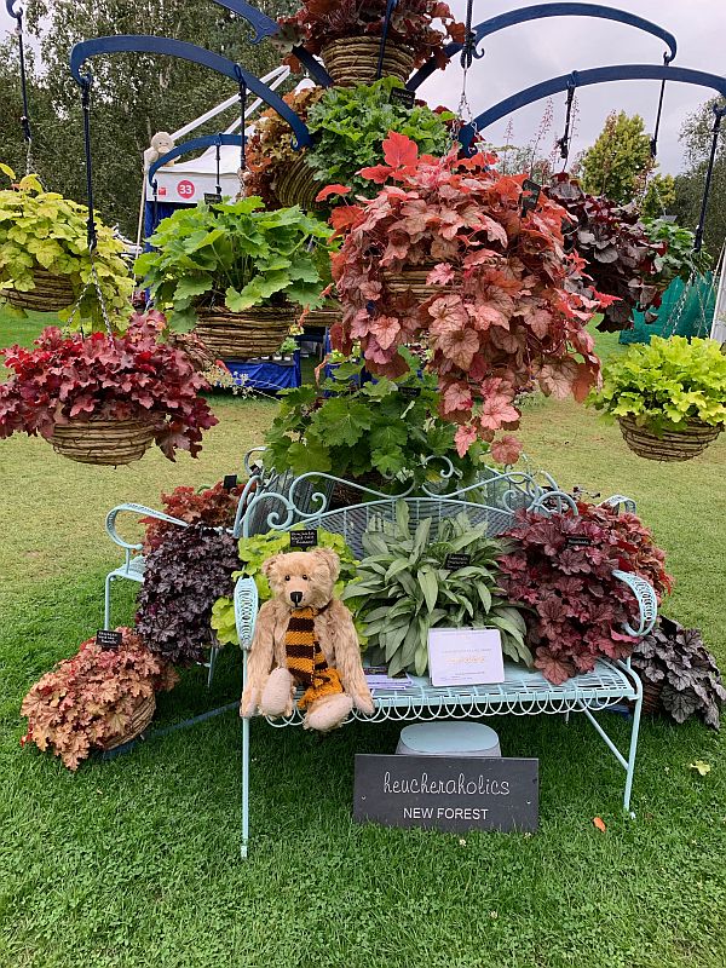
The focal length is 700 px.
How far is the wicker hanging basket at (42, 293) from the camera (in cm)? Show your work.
Endpoints: (0, 291), (76, 297)
True span ≈ 29.8 cm
Span in pixels = sqrt((76 - 0)^2 + (297 - 291)^2) = 76 px
Depth = focal length * true span / span in pixels = 700 * 29.8 / 76 = 274.5 cm
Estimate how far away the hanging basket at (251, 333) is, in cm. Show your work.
Endpoints: (194, 325), (295, 323)
True span ≈ 31.8 cm
Span in pixels = sqrt((295 - 194)^2 + (325 - 323)^2) = 101 px
Depth = focal length * true span / span in pixels = 700 * 31.8 / 101 = 220.4 cm
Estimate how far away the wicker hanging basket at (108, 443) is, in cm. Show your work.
Endpoints: (48, 441), (153, 443)
True span ≈ 34.2 cm
Span in pixels = sqrt((153 - 48)^2 + (443 - 441)^2) = 105 px
Depth = focal length * true span / span in pixels = 700 * 34.2 / 105 = 228.0 cm
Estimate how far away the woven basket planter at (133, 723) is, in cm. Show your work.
Endpoints: (154, 695), (103, 753)
True span ≈ 28.7 cm
Span in pixels = sqrt((154 - 103)^2 + (753 - 695)^2) = 77 px
Depth = focal length * true span / span in pixels = 700 * 28.7 / 77 = 260.9 cm
